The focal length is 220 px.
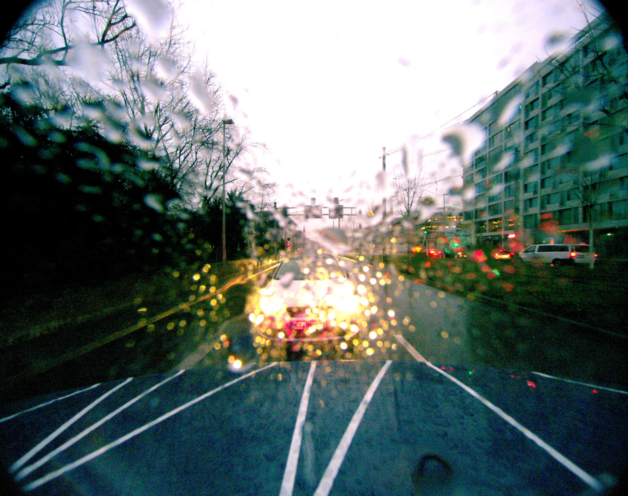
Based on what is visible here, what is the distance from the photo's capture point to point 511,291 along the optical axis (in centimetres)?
709

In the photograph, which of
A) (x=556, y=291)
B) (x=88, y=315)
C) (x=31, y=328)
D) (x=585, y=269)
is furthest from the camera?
(x=585, y=269)

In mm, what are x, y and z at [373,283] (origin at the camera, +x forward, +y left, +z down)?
(9811, -2617, 1493)

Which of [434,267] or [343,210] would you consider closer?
[434,267]

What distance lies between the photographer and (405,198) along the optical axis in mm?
14447

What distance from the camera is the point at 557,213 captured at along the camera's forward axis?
34.4m

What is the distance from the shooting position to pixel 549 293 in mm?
6962

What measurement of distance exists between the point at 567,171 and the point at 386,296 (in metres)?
46.1

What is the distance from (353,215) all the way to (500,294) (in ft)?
74.6

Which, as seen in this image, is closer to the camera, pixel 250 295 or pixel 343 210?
pixel 250 295

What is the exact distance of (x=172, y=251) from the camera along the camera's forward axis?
8.77m

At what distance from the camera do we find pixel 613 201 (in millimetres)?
28036

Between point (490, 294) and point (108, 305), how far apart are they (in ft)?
33.0

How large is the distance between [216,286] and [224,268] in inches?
64.1

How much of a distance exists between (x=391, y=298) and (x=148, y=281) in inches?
281

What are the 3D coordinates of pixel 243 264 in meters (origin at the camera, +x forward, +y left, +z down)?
(13.98, 4.54, 0.89)

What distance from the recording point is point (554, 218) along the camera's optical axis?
115ft

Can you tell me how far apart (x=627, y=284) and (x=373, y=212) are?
1757 centimetres

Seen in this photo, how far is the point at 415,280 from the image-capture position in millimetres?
9739

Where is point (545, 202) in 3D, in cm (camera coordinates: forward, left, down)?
(3606, -3772, -787)

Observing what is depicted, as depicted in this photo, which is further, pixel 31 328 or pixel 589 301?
pixel 589 301

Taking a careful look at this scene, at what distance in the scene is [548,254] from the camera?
59.0 feet

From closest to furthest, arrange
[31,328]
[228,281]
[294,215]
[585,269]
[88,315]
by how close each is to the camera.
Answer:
[31,328], [88,315], [228,281], [585,269], [294,215]
